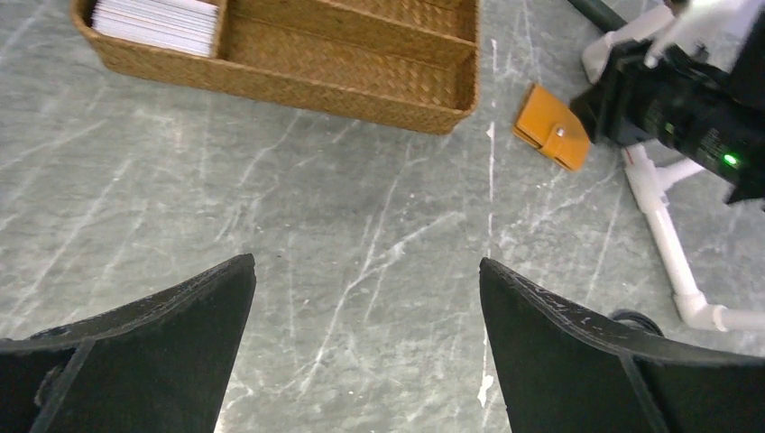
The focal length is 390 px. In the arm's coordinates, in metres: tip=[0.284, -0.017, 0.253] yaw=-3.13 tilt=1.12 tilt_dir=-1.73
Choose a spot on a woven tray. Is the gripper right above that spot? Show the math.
Woven tray: at (274, 77)
Spot straight below the gripper: (291, 283)
Error right in the image ~ -0.032 m
Error up in the image ~ 0.173 m
Image right, in the arm's axes = (cos(yaw), sin(yaw)) = (cos(-3.13), sin(-3.13)) = (-1.000, -0.012)
Image up, in the arm's axes = (-sin(yaw), cos(yaw)) = (0.012, -1.000)
Move = error right * image right + error up * image up = -0.032 * (-1.000, -0.012) + 0.173 * (0.012, -1.000) = (0.034, -0.173) m
New position = tip + move = (0.284, -0.017) + (0.034, -0.173) = (0.318, -0.190) m
Distance to move = sqrt(0.034**2 + (-0.173)**2) = 0.176 m
Lined up (within 0.02 m)? 0.176 >= 0.02, so no
